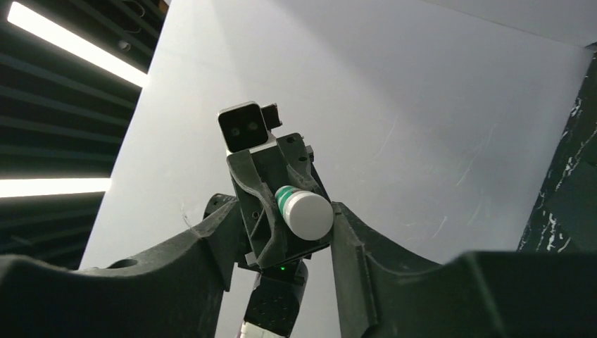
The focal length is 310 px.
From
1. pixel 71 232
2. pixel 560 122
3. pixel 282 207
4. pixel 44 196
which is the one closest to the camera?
pixel 282 207

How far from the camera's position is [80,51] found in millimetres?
1736

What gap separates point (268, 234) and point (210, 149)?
1.842ft

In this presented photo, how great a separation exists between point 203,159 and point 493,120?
68.2cm

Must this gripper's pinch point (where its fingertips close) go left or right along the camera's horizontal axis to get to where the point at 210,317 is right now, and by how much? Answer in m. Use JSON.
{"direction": "left", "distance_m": 0.019}

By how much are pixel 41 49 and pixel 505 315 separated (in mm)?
2108

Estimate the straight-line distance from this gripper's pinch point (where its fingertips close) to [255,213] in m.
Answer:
0.100

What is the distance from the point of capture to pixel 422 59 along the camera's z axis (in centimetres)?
69.8

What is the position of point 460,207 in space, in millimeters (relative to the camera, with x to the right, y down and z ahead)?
(365, 80, 688)

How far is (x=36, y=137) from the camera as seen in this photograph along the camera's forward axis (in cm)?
166.0

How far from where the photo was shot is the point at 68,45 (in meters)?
1.660

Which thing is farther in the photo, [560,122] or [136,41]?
[136,41]

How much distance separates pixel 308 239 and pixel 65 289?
0.318 feet

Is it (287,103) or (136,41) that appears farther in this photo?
(136,41)

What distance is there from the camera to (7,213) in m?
1.584

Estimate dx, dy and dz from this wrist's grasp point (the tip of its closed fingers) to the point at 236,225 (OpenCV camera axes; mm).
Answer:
(-20, 6, -13)

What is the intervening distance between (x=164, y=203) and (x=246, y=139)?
0.550 metres

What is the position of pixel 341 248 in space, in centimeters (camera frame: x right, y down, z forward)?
(1.4, 2.6, 10.5)

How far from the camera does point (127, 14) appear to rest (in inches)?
81.55

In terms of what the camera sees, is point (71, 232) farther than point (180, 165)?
Yes

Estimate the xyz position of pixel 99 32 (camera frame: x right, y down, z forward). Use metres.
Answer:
(-1.268, -0.886, 1.919)

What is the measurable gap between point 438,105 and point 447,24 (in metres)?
0.187

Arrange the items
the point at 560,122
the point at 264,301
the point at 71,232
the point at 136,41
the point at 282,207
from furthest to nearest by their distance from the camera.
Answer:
the point at 136,41 → the point at 71,232 → the point at 560,122 → the point at 264,301 → the point at 282,207

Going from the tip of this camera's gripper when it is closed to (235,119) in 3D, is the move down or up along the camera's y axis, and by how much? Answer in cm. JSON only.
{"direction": "up", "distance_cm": 6.7}

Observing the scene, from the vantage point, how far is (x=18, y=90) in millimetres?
1501

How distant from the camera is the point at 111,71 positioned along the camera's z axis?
6.372 ft

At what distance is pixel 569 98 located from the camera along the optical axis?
63.8cm
